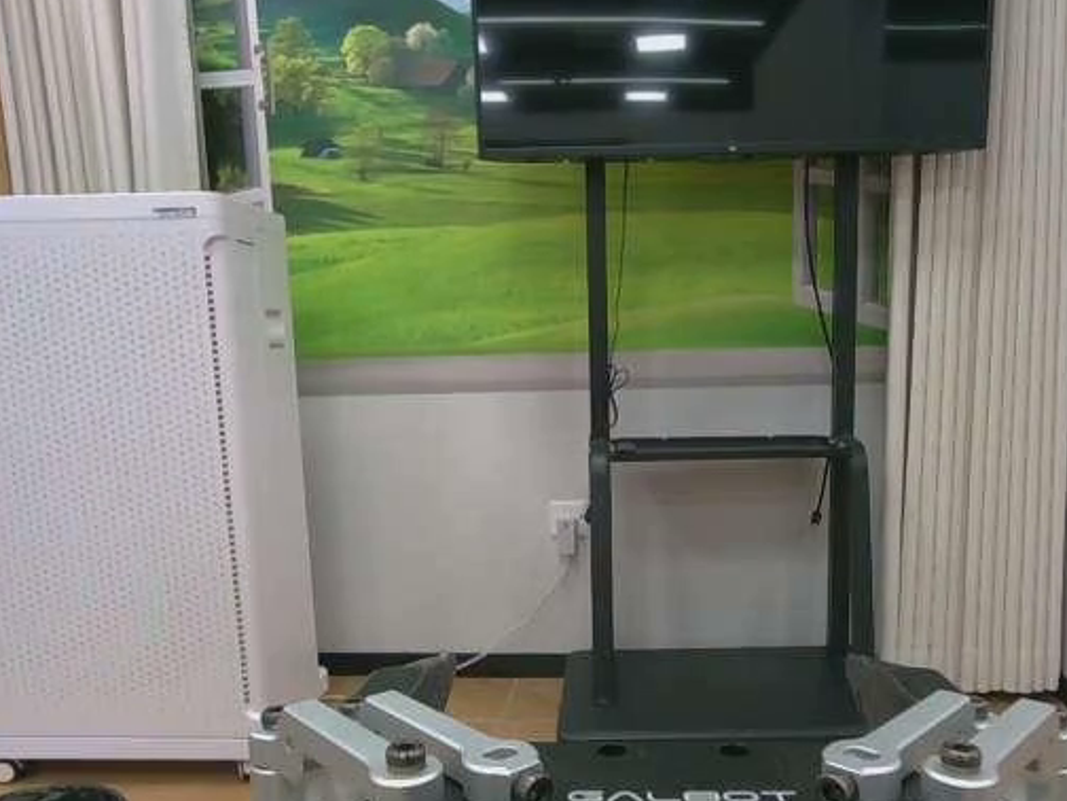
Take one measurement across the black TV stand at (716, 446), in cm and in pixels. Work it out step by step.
Real size ≈ 54.4 cm
Edge pixels: (588, 448), (859, 445)
Apparent size = √((859 - 588)² + (448 - 445)²) = 271 px
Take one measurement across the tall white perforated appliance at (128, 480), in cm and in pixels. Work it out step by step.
Real size ≈ 99.6 cm
Edge pixels: (120, 196), (136, 758)
Apparent size = √((136 - 120)² + (758 - 196)²) = 562 px
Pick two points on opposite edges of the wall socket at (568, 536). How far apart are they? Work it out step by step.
Real size ≈ 12.9 cm
Edge pixels: (568, 501), (568, 556)
Apparent size = 556 - 501 = 55 px
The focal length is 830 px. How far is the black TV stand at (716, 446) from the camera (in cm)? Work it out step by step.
Distance from the camera = focal length × real size / apparent size = 830 × 54.4 / 271 = 166.6 cm
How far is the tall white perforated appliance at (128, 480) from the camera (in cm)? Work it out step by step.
Distance from the camera = focal length × real size / apparent size = 830 × 99.6 / 562 = 147.1 cm
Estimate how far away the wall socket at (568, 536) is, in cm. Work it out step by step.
Distance from the camera = focal length × real size / apparent size = 830 × 12.9 / 55 = 194.7 cm
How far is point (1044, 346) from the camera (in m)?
1.690
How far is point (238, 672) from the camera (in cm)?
149.6
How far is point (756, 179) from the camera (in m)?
1.806
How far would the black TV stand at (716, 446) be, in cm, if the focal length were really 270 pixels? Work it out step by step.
Distance from the camera = focal length × real size / apparent size = 270 × 54.4 / 271 = 54.2 cm
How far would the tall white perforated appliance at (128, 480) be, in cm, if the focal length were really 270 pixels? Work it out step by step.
Distance from the camera = focal length × real size / apparent size = 270 × 99.6 / 562 = 47.9 cm
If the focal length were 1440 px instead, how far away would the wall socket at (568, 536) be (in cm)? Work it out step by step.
Distance from the camera = focal length × real size / apparent size = 1440 × 12.9 / 55 = 337.7 cm
